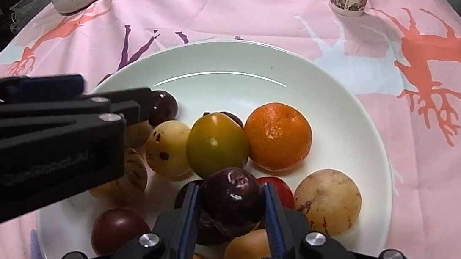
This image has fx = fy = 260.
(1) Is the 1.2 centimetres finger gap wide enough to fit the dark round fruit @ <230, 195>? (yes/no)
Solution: No
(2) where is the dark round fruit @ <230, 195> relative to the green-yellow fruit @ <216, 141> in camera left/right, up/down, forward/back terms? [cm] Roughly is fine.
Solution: 1 centimetre to the right / 2 centimetres down / 4 centimetres back
